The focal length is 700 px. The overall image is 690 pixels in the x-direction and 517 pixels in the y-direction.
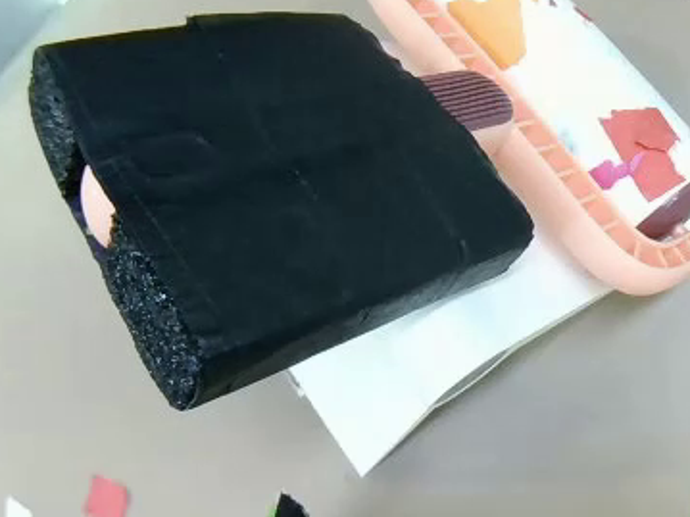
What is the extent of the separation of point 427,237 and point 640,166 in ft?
0.259

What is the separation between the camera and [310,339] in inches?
4.56

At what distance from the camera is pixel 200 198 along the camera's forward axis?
11.8 cm

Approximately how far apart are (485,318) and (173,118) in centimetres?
8.8

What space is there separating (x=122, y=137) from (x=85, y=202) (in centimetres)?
1.3

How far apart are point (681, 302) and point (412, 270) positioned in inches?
5.47

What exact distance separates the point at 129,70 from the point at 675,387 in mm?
195

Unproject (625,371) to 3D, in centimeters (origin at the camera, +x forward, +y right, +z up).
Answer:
(22.3, 9.5, -3.9)

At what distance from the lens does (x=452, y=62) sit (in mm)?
195

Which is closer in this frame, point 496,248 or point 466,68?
point 496,248

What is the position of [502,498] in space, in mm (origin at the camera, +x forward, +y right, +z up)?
(229, 53, -84)

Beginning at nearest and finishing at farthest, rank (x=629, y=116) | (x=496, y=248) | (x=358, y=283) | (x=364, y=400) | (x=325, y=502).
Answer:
(x=358, y=283) → (x=496, y=248) → (x=629, y=116) → (x=364, y=400) → (x=325, y=502)

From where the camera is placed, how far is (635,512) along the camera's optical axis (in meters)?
0.214

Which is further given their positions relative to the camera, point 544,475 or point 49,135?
point 544,475

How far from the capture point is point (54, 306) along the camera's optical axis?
0.988 ft

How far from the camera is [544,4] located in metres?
0.198

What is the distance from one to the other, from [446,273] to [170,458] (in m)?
0.182

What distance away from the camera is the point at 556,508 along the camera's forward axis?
22.2cm

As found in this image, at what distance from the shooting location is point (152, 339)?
0.110 metres

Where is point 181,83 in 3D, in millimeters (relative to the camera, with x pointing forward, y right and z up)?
(132, -33, 34)

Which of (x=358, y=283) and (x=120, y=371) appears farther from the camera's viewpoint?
(x=120, y=371)

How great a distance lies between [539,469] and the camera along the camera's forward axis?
0.227 meters

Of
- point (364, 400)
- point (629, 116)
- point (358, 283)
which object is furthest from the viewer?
point (364, 400)
